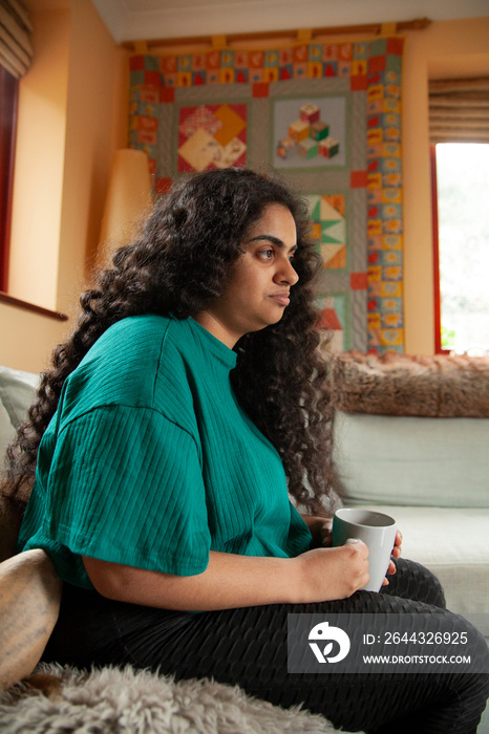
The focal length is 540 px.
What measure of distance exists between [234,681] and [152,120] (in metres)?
3.09

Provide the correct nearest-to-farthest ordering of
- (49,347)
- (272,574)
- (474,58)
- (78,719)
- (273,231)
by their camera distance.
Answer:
(78,719), (272,574), (273,231), (49,347), (474,58)

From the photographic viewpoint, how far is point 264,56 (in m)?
3.03

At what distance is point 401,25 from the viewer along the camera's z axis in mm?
2926

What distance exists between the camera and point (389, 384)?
1940 millimetres

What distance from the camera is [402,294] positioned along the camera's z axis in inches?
114

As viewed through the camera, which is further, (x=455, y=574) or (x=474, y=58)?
(x=474, y=58)

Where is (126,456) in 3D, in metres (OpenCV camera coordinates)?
(-0.14, 0.10, 0.63)

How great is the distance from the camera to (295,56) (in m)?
3.00

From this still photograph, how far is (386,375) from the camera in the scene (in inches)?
77.0

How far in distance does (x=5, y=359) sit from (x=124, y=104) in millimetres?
1865

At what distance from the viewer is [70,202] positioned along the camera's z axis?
2.63 metres

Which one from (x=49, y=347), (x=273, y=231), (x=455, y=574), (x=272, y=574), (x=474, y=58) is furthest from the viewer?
(x=474, y=58)

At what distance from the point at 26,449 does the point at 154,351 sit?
0.37m

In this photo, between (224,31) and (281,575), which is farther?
(224,31)

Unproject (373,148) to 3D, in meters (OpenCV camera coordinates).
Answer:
(0.70, -1.19, 2.94)

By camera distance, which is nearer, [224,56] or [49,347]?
[49,347]

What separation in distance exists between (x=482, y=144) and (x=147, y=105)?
194 cm

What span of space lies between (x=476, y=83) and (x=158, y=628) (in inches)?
134

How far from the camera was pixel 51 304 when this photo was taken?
8.19 feet

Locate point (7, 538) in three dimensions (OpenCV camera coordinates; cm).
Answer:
(-37, 27, 85)

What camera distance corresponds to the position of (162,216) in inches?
39.6

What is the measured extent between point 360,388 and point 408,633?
4.28ft
